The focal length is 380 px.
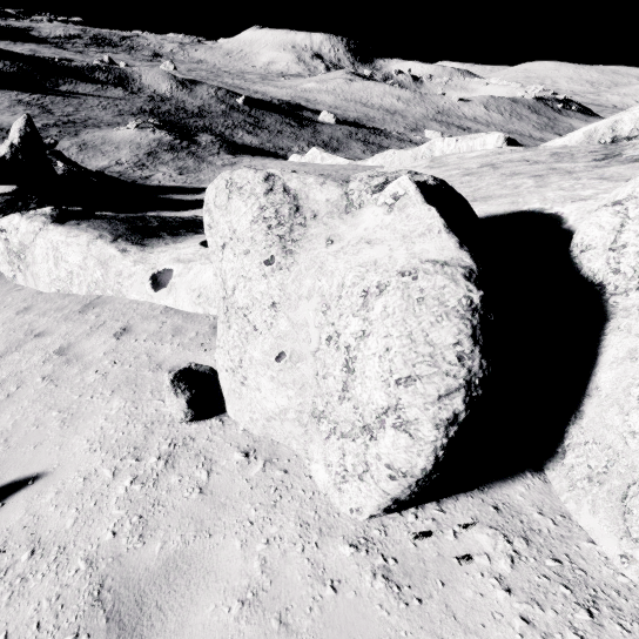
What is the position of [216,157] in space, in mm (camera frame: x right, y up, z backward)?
(-12238, 18906, -44678)

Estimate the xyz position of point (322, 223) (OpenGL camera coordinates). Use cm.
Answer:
(1, 78, -315)

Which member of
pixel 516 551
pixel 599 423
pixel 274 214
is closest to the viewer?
pixel 516 551

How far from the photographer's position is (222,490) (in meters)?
3.14

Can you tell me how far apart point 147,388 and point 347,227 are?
3.55 meters

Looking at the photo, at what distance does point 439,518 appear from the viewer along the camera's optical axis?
2620 mm

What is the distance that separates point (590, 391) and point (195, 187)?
29381 millimetres

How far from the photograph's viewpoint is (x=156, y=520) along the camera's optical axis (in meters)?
2.96

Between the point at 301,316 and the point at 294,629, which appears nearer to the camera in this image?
the point at 294,629

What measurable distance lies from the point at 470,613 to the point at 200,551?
1.83m

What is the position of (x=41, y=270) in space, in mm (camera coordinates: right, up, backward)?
(-7787, 1353, -10154)

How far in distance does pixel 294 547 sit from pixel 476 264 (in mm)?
2297

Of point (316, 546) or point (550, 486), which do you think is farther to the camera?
point (550, 486)

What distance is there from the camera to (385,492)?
8.12ft

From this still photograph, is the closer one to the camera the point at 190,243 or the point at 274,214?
the point at 274,214

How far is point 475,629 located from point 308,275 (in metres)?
2.44

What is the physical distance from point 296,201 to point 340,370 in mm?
1536

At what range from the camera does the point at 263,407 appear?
11.3 ft

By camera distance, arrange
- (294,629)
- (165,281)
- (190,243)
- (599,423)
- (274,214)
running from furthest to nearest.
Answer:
(190,243) → (165,281) → (274,214) → (599,423) → (294,629)

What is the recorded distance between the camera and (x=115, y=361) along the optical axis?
230 inches

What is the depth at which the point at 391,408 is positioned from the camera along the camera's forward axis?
235 centimetres

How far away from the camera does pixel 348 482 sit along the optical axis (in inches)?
107

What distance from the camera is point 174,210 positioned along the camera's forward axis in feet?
64.1
